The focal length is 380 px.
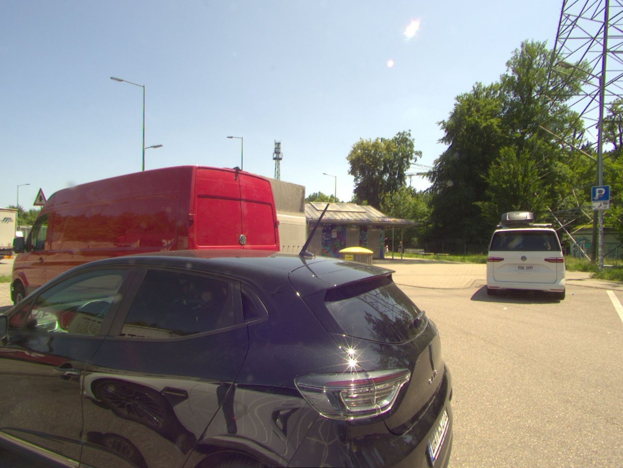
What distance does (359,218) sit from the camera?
29113 mm

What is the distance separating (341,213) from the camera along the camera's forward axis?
3015 cm

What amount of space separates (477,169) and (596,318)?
45.7 meters

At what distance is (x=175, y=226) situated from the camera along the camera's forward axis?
5.00 metres

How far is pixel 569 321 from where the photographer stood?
7413 mm

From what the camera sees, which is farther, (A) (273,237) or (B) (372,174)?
(B) (372,174)

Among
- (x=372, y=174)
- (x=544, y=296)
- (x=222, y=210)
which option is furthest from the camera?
(x=372, y=174)

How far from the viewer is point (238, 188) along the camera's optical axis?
5546mm

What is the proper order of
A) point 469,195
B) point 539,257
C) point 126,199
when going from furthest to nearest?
1. point 469,195
2. point 539,257
3. point 126,199

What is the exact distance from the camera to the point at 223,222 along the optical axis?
5252mm

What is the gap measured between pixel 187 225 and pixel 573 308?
8.77 metres

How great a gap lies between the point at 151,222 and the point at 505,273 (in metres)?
8.96

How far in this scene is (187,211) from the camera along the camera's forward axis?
16.1ft

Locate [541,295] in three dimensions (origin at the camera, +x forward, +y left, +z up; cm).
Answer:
(1133, -678, -172)

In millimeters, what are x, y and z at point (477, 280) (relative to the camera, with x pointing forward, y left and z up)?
(15548, -6709, -1817)

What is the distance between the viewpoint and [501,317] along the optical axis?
7.76m

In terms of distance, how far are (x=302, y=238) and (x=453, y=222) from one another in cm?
4748

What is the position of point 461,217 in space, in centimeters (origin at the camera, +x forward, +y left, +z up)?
(5387, -2092, 227)

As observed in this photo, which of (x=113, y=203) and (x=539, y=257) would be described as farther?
(x=539, y=257)

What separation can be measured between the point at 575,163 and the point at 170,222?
61.9 metres

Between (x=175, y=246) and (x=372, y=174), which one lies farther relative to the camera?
(x=372, y=174)

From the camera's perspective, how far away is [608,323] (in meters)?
7.28

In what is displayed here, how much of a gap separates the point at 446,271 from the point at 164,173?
1707cm
